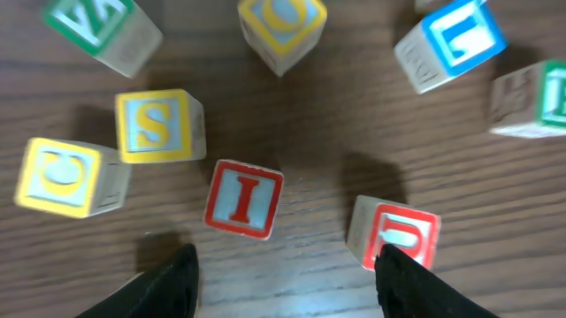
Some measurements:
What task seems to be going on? Picking up or sorting letter blocks.
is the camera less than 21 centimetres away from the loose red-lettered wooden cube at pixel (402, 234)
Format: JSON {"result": true}
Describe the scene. Several small letter blocks with coloured faces are scattered across a dark wooden surface. Two dark, blurry gripper fingers reach in from the bottom edge. Some striped light falls across the surface.
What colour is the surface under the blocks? The surface is dark brown.
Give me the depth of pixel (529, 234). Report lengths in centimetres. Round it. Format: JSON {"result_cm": 16}
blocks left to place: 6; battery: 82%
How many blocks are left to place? 6 blocks.
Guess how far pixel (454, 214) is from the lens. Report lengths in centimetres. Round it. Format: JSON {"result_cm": 16}
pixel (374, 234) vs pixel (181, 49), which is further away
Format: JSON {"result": "pixel (181, 49)"}
